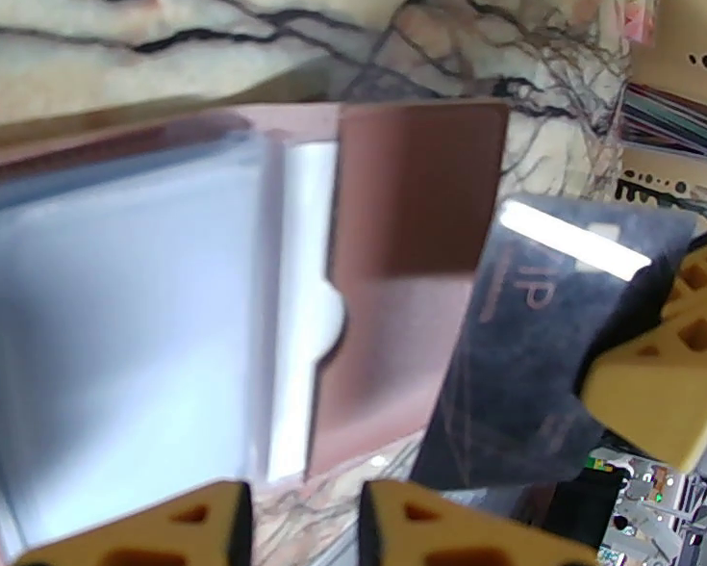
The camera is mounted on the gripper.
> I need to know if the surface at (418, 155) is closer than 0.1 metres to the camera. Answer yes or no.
No
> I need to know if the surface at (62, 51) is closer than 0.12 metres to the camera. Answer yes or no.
Yes
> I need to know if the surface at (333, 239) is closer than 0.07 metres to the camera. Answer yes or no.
No
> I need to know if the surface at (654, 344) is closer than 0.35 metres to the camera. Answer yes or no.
Yes
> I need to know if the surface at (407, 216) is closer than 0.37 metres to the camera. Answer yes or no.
Yes
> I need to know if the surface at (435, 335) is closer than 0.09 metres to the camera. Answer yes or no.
No
